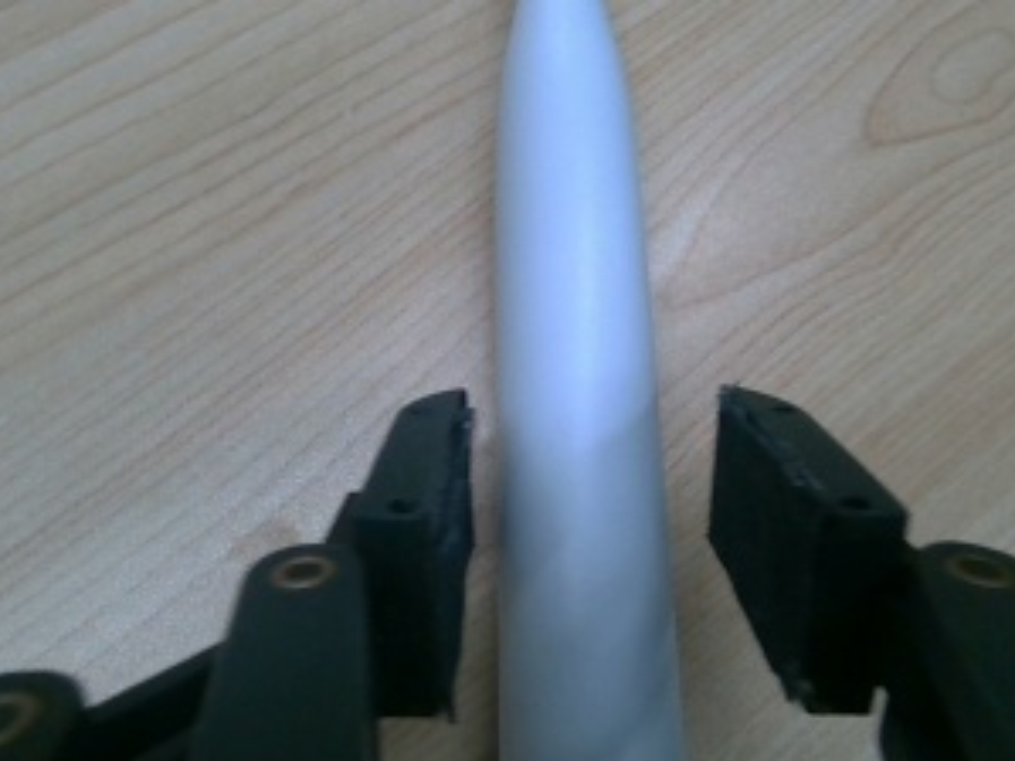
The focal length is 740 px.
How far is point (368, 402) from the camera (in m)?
0.125
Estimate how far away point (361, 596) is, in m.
0.066
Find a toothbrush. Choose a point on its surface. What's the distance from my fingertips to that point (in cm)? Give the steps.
Where the fingertips would meet: at (579, 457), depth ≈ 11.4 cm
Toothbrush: at (592, 759), depth ≈ 8.4 cm
Forward = object depth - fingertip depth = 8.4 - 11.4 = -3.0 cm
Right of the fingertips ≈ -0.1 cm
Down from the fingertips ≈ 3.3 cm
Straight-line distance = √(forward² + right² + down²) = √((-3.0)² + (-0.1)² + 3.3²) = 4.5 cm
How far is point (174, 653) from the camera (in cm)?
11.3
